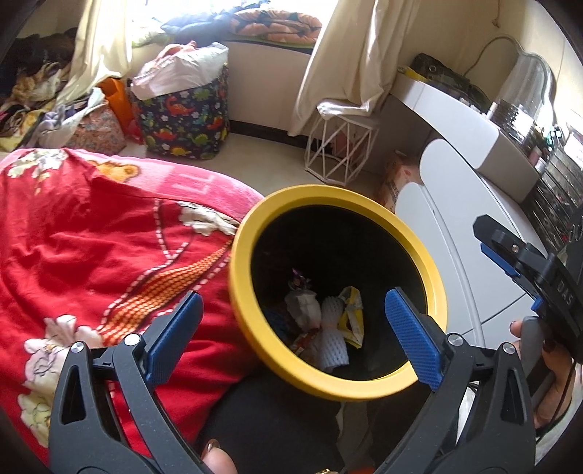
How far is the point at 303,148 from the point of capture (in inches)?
57.07

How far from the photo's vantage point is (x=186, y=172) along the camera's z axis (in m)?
0.307

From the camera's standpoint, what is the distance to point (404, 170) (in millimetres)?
988

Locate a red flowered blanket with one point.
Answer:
(91, 237)

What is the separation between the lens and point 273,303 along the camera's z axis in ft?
1.304

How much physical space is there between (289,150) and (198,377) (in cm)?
142.9

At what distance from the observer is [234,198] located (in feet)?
1.029

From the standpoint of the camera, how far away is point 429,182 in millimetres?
631

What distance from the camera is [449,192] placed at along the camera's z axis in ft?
1.728

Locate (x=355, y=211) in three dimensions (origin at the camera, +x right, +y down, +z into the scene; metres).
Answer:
(0.096, -0.031, 0.323)

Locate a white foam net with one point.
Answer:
(332, 343)

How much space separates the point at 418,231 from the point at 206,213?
0.654 m

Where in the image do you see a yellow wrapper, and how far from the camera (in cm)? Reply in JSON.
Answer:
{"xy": [352, 314], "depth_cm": 37.0}

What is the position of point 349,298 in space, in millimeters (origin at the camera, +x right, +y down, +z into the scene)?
(101, 113, 366)

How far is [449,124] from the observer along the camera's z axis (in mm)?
528

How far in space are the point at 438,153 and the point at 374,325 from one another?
59.3cm

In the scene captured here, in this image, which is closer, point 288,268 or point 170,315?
point 170,315

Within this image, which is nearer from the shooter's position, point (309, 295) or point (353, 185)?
point (309, 295)

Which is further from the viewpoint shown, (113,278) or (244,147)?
(244,147)

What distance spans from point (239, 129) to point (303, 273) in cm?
127.9
